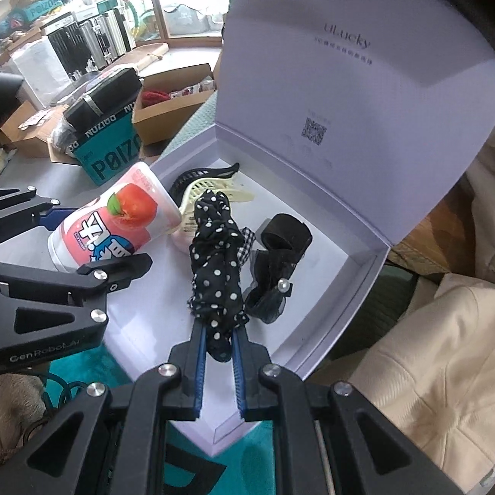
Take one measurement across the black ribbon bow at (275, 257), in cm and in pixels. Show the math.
Physical span ≈ 9.5 cm
Opposite edges: (252, 316), (292, 216)
Span in pixels = sqrt((292 - 252)^2 + (316 - 216)^2) = 108 px
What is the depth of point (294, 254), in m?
0.20
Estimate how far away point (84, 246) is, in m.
0.12
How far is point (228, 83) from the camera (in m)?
0.18
